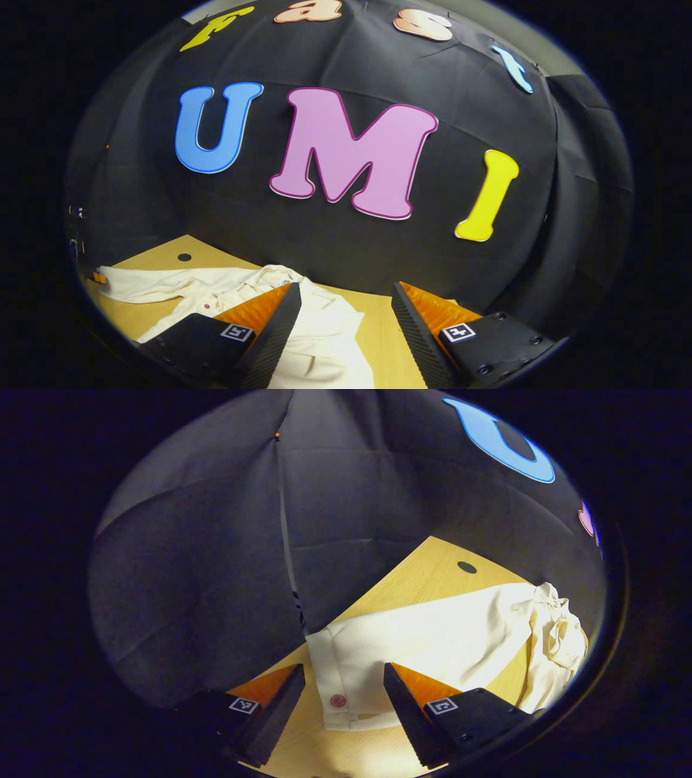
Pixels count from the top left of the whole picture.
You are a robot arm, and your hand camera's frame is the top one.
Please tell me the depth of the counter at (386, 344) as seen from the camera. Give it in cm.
34.5 cm
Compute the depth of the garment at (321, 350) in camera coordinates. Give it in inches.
10.8 in
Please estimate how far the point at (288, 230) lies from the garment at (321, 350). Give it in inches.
14.5 in
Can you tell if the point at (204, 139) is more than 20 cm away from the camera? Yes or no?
Yes
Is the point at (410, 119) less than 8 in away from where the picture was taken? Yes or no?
No
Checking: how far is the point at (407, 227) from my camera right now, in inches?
19.4 in
